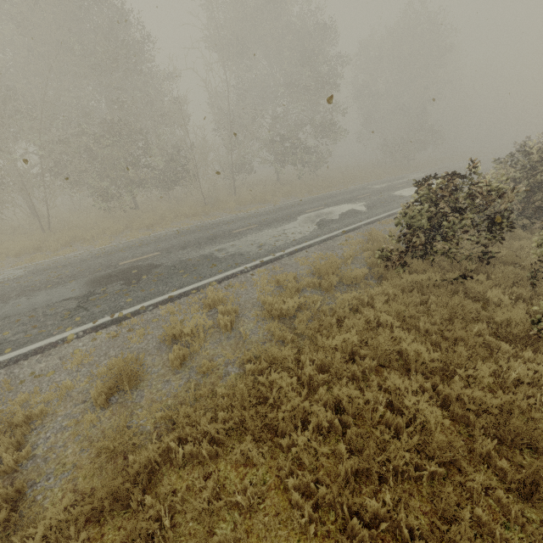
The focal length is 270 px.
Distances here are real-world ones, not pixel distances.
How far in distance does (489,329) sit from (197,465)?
609 cm

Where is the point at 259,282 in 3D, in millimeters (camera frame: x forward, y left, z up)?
(8406, 381, -328)

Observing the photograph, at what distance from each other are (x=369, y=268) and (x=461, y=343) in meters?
4.31

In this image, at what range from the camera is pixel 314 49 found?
865 inches

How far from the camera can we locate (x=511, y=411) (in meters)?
3.94

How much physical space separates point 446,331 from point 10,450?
768cm

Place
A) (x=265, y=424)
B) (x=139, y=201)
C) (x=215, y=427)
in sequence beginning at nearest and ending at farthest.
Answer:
1. (x=215, y=427)
2. (x=265, y=424)
3. (x=139, y=201)

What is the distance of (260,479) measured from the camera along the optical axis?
3635mm

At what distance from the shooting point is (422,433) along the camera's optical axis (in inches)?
152

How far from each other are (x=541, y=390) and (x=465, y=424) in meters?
1.51

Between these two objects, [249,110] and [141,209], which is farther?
[249,110]

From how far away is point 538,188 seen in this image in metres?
9.77

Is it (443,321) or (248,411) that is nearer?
(248,411)

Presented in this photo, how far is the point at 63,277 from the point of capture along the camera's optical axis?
9.39 m

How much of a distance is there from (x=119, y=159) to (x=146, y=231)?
5.95 metres

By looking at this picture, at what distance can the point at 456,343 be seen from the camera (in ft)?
17.0

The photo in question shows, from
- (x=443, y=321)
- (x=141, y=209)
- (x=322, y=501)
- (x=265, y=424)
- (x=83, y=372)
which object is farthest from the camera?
(x=141, y=209)

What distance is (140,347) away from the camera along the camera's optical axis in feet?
19.9

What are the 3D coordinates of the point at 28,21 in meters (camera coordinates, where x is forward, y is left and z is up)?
(14.90, 13.34, 13.71)

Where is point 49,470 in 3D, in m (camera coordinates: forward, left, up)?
(3.80, 3.10, -2.78)

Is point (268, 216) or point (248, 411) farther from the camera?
point (268, 216)

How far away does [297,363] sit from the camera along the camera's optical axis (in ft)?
17.7
